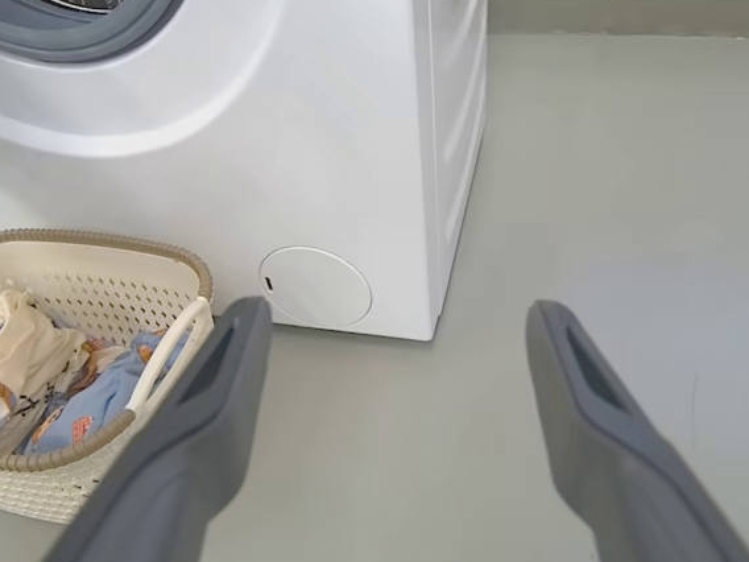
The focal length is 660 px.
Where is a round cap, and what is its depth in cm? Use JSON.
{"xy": [315, 286], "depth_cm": 57.2}
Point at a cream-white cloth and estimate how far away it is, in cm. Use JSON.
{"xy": [23, 351], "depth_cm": 53.1}
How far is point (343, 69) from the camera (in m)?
0.432
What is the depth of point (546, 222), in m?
0.728
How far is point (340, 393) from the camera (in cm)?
57.6
